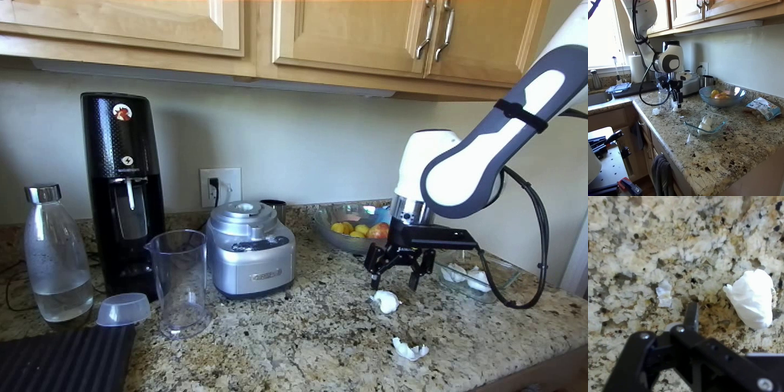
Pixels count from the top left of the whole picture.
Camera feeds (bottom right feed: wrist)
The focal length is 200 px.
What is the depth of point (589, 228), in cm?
17.5
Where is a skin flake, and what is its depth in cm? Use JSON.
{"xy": [665, 294], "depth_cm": 20.0}
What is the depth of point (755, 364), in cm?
8.1
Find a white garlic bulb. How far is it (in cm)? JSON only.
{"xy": [754, 299], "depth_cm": 16.8}
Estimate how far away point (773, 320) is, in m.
0.223
